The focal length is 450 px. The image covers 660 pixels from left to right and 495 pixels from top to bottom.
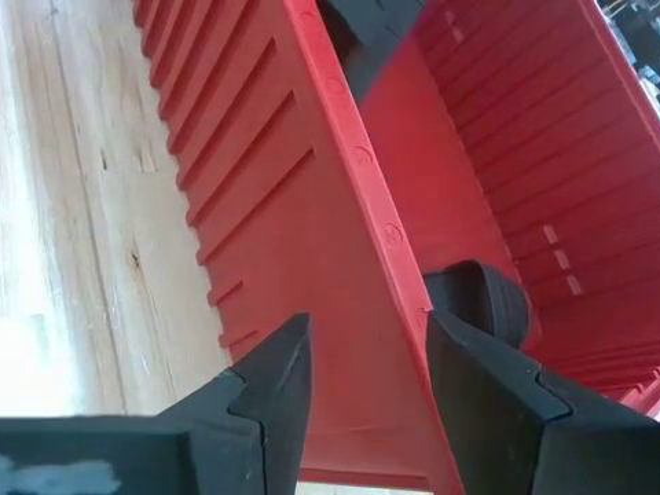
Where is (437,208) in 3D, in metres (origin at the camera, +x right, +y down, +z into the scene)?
(0.127, -0.046, 0.524)

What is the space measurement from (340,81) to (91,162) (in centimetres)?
21.7

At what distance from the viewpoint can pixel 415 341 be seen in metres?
0.149

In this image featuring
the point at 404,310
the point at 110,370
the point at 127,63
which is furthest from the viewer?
the point at 127,63

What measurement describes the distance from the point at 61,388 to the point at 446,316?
0.242 meters

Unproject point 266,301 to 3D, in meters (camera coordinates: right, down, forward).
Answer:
(-0.038, 0.032, 0.262)

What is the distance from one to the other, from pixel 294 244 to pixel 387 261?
0.079 metres

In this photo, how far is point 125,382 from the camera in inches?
10.72

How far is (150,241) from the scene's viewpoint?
0.318 metres

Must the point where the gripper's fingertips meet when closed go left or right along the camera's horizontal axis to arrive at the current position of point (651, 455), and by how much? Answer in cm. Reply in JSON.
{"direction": "right", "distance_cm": 2.0}

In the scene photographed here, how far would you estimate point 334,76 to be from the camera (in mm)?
179

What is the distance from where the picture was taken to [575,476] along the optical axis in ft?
0.174

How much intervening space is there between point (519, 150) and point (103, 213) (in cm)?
45.8

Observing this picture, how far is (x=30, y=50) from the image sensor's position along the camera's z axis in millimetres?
317

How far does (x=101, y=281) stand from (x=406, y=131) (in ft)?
1.278

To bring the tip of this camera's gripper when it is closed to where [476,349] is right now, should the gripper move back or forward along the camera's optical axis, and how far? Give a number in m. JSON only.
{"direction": "back", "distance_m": 0.027}

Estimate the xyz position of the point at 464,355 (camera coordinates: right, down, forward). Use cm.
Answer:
(2.5, 2.0, 8.3)

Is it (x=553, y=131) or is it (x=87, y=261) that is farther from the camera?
(x=553, y=131)

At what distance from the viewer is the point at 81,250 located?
0.286m

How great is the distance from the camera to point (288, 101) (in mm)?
214

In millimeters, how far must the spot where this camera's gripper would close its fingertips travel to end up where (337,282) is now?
84

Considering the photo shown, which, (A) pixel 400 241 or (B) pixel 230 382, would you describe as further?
(A) pixel 400 241

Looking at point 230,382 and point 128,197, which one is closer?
point 230,382

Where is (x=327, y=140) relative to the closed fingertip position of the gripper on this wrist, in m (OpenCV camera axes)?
(-0.011, -0.060, 0.061)

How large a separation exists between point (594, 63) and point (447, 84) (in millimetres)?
183

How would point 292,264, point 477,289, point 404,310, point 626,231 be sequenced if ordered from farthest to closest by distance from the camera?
point 626,231 → point 477,289 → point 292,264 → point 404,310

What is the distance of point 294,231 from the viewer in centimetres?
22.4
